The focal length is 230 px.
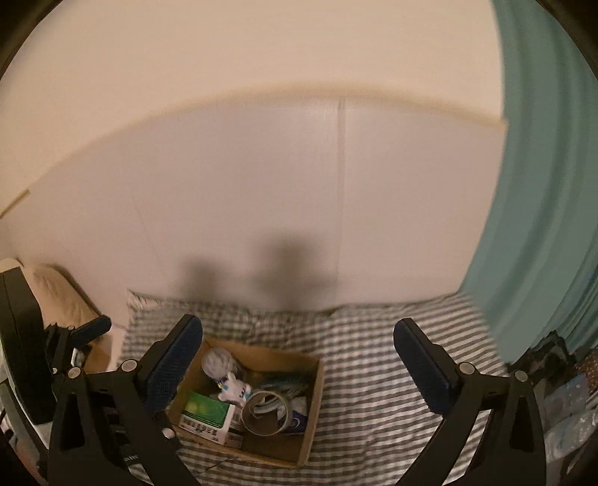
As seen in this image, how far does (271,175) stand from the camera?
1.120 ft

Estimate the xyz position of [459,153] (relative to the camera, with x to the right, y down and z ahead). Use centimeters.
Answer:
(27.3, -16.5, 29.3)

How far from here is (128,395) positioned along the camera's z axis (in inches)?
1.81

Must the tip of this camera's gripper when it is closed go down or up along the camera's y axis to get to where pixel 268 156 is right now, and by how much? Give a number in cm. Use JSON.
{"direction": "up", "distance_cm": 17.8}

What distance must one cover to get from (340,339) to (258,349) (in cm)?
15.8

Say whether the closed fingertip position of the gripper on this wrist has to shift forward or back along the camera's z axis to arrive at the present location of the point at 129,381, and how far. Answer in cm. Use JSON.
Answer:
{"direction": "back", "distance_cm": 7.7}

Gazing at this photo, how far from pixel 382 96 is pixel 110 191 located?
524 millimetres

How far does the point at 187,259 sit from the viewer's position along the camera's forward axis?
44.3 centimetres

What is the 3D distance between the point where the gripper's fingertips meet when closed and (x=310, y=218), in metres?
0.269

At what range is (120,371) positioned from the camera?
55 millimetres

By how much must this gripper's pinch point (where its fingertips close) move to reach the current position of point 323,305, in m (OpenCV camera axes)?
(0.057, 0.084, 0.371)

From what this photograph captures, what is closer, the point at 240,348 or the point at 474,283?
the point at 240,348

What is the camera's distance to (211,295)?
1.641 ft

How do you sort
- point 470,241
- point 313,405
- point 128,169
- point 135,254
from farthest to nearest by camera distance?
point 135,254, point 470,241, point 128,169, point 313,405

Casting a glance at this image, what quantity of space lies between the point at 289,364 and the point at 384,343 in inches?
7.28

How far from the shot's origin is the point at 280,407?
329 millimetres

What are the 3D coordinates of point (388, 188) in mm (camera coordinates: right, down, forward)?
(146, -102, 343)

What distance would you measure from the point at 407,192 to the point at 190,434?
0.525 meters

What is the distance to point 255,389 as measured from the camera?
0.351 m

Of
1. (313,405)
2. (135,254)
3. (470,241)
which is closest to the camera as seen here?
(313,405)

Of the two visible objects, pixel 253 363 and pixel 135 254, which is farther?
pixel 135 254

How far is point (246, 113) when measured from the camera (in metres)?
0.285

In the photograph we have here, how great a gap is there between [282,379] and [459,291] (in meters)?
0.461

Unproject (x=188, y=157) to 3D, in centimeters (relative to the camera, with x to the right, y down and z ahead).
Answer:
(-17.5, -15.1, 32.3)

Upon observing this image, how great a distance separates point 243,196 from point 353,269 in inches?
9.61

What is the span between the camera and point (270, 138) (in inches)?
12.10
